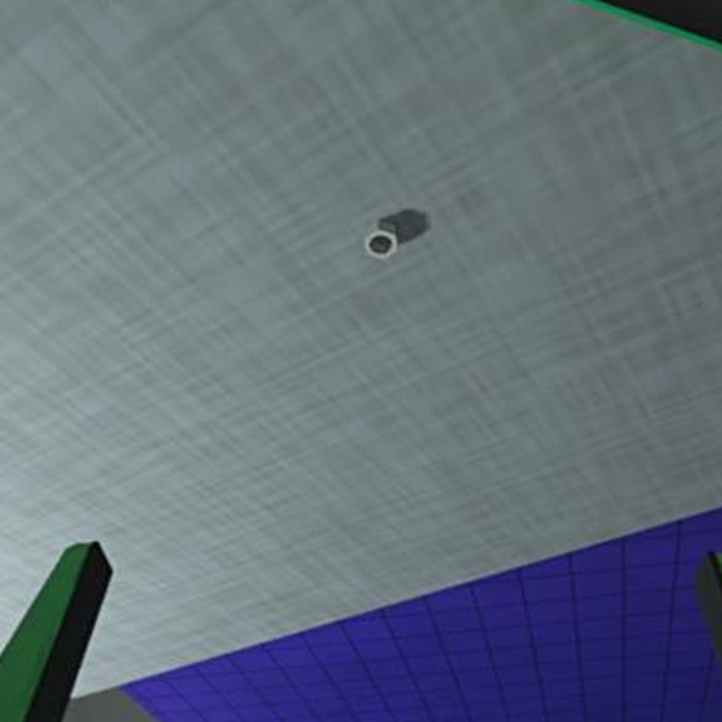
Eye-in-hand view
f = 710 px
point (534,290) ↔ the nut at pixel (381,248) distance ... 5.3 centimeters
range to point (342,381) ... 25.8 centimeters
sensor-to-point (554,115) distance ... 18.4 centimeters
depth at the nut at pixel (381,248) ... 21.4 centimeters
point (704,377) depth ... 25.0 centimeters
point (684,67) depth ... 17.4 centimeters
